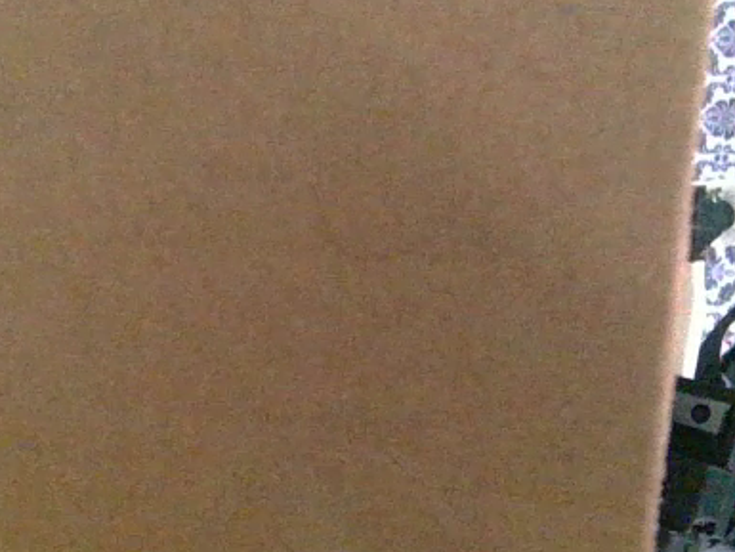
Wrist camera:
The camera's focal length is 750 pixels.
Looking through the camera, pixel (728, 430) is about 22 cm away.
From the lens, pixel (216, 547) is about 5 cm away.
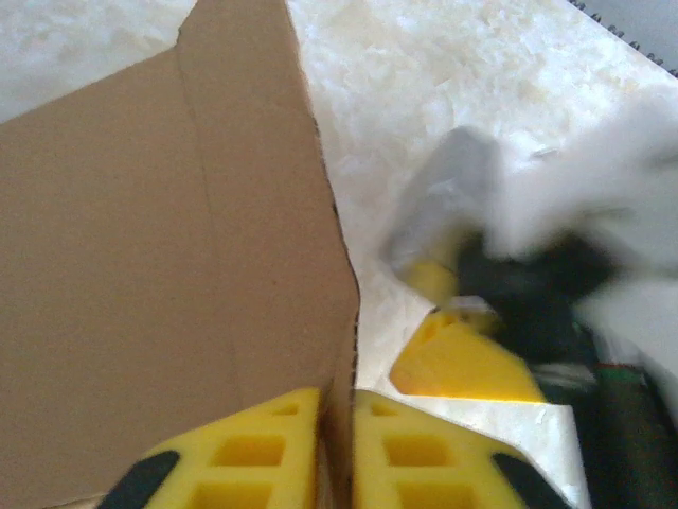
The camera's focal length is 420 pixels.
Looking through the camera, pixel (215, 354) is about 21 cm away.
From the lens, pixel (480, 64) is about 38 cm away.
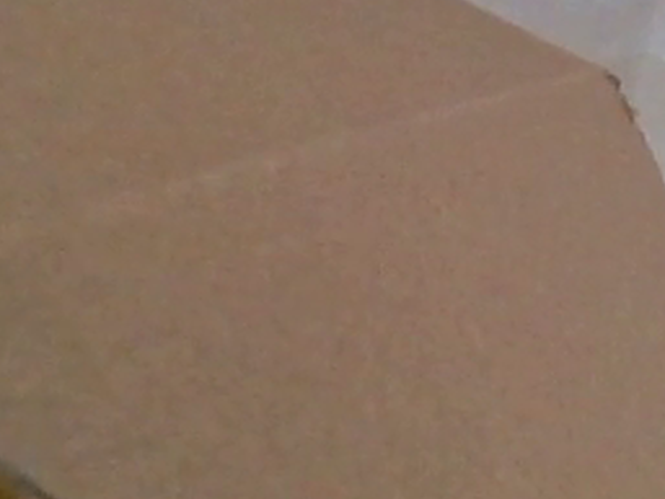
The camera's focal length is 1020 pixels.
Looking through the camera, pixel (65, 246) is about 10 cm away.
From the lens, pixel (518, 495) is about 10 cm away.
